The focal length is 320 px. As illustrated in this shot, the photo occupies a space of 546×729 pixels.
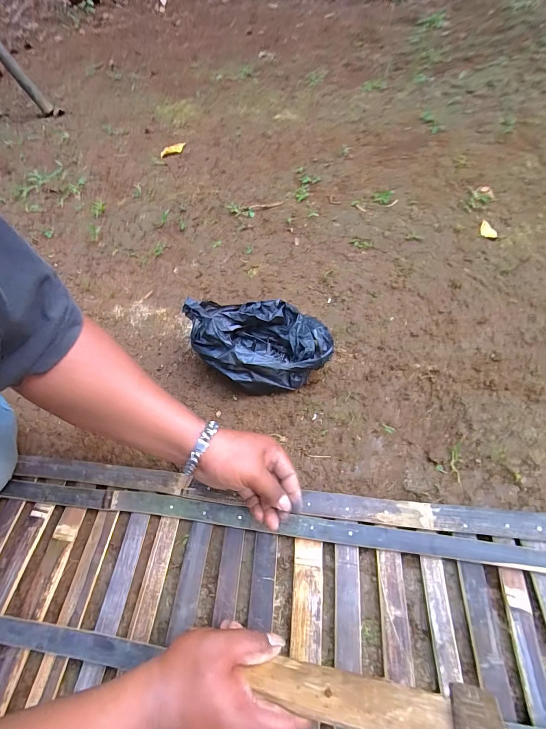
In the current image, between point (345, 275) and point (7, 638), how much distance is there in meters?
0.725

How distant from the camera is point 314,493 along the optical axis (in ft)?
1.368

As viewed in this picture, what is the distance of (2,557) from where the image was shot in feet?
1.279

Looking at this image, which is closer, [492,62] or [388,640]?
[388,640]

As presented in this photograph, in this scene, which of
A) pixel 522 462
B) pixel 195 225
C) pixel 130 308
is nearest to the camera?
pixel 522 462

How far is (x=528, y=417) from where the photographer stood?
501 millimetres

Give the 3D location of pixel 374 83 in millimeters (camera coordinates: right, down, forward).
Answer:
(345, -991, 1164)

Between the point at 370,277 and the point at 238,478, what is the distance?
49.3cm

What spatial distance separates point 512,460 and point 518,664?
21.9 centimetres

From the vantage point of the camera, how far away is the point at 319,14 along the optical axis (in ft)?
6.172

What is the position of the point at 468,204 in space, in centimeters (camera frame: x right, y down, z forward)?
(44.7, -37.4, 79.0)

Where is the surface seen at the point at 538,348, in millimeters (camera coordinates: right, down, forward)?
(433, -27, 572)

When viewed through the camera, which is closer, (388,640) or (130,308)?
(388,640)

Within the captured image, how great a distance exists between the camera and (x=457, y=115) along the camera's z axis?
3.417 feet

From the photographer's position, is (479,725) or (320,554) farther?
(320,554)

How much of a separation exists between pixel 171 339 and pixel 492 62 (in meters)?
1.546

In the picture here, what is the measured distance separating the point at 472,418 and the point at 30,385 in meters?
0.564

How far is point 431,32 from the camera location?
5.234ft

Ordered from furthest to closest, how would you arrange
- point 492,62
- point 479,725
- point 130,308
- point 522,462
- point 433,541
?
point 492,62
point 130,308
point 522,462
point 433,541
point 479,725

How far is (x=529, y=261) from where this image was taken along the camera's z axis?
67.8cm

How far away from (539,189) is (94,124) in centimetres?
149.7

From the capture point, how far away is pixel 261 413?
1.649ft

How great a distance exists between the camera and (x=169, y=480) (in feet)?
1.405
